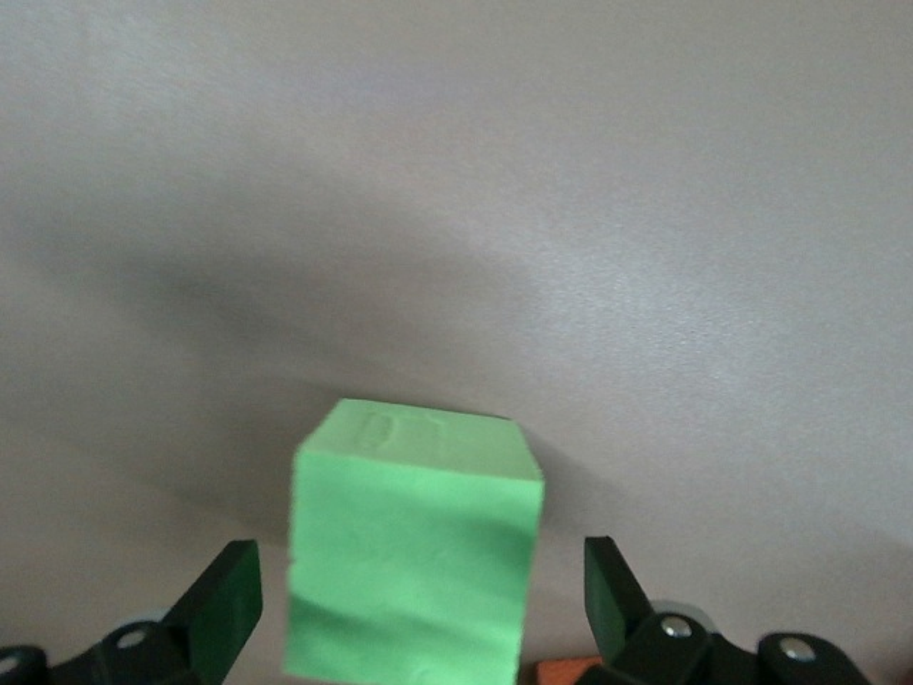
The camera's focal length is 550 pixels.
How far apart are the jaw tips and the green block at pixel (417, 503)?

roughly 1.6 in

